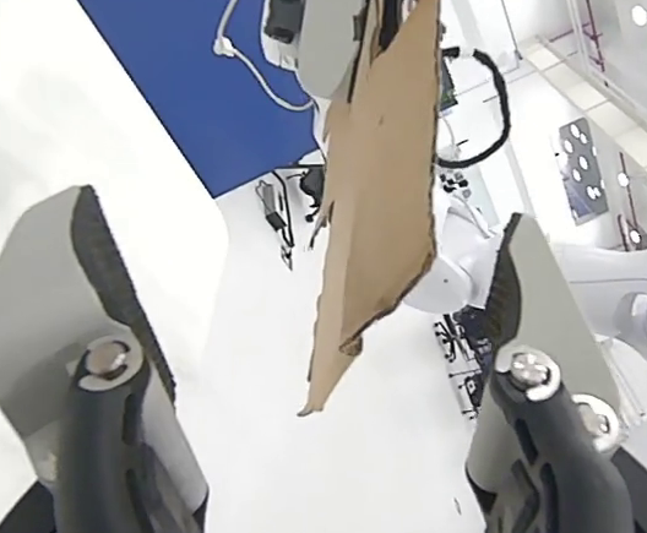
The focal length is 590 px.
How far back from the surface at x=631, y=498 is the surface at x=181, y=238 along the optical axis? No need to be exact.

About 59 centimeters

Estimate the distance from the camera to the surface at x=183, y=348. No need to be exact.

About 58 centimeters

How far does the camera sit from the surface at x=545, y=458? No need to be exact.

About 8 centimeters

how far away is the surface at x=5, y=87 from the camera in this shot
No need to be exact.

About 47 centimeters

Does the surface at x=265, y=221 or the surface at x=82, y=315 sit farther from the camera?

The surface at x=265, y=221

I'd like to know the distance between the surface at x=545, y=458 and the surface at x=183, y=348. No need to be exact.

About 53 centimeters

What distance separates the surface at x=265, y=221 from the surface at x=631, y=498? No need to be exact.

About 330 centimeters

